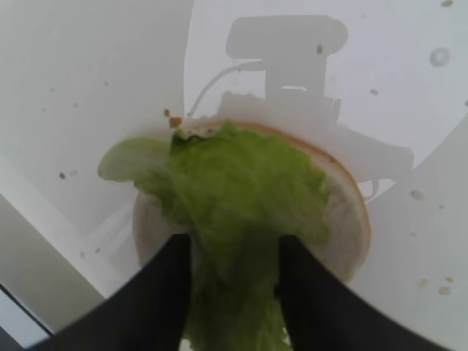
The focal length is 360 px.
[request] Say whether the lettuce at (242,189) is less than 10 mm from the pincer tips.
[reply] no
